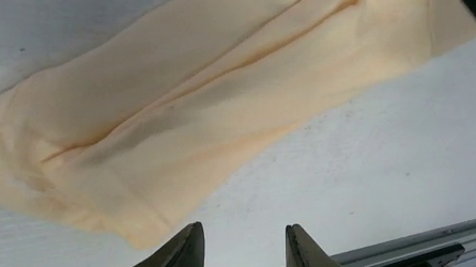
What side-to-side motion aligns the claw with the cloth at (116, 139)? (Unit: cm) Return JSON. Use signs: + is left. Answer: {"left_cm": 5.7}
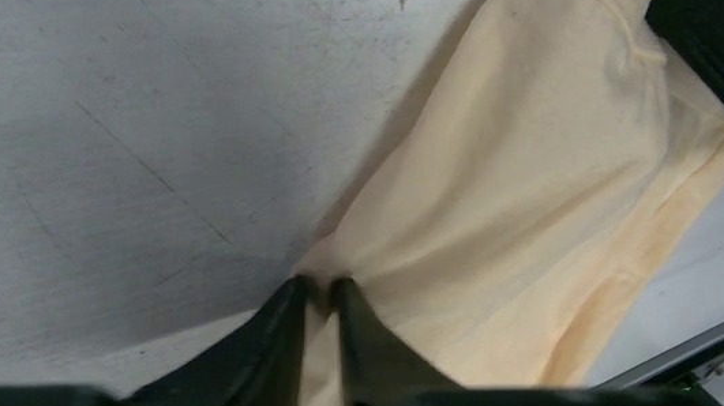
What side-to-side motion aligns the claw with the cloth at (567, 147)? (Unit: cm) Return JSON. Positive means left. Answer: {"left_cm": -6.8}
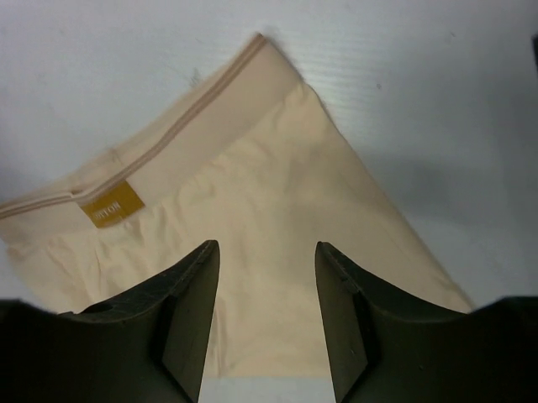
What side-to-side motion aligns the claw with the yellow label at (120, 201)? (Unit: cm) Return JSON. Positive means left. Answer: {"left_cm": 10.8}
